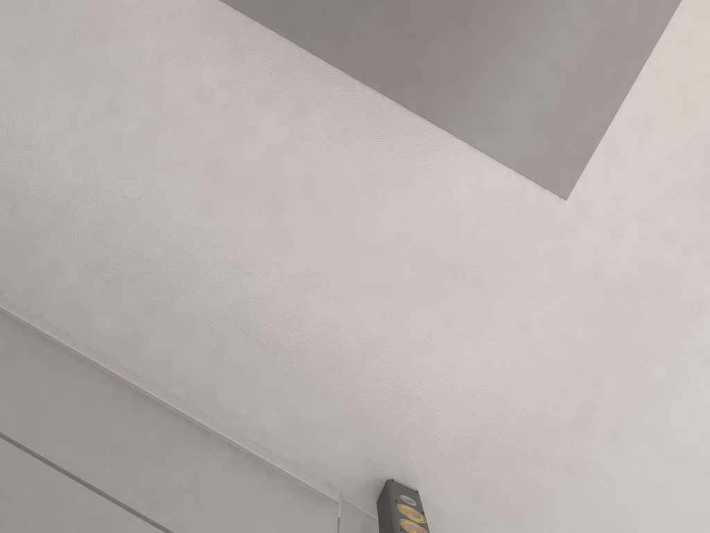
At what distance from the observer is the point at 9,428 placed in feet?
5.64

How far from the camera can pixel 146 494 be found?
5.86 ft

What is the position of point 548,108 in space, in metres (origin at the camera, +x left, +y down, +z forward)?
(-0.83, -0.68, 2.64)

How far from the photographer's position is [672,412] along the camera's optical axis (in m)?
2.64

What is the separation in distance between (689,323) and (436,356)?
1.10 metres

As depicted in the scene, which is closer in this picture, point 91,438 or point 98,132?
point 91,438

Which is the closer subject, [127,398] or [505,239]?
[127,398]

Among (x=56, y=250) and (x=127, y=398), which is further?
(x=56, y=250)

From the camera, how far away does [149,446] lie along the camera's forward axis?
2.08 metres

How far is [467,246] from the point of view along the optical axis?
264 centimetres

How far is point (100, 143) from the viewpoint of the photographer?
2.64 metres

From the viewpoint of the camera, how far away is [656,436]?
2.64m

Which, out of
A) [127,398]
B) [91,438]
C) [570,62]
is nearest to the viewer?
[91,438]

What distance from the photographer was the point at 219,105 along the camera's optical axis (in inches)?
104

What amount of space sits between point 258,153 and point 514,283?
1234mm

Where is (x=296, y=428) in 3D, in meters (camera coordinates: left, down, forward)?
(0.25, 0.70, 2.64)

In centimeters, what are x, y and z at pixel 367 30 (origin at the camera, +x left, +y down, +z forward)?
(-5, -101, 263)

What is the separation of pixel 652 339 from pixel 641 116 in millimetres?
957

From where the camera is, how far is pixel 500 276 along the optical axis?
2641 millimetres

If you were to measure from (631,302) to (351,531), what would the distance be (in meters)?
1.51

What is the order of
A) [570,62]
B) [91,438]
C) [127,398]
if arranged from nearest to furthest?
1. [91,438]
2. [127,398]
3. [570,62]

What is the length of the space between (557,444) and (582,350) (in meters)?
0.42

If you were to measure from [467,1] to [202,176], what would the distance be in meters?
1.36
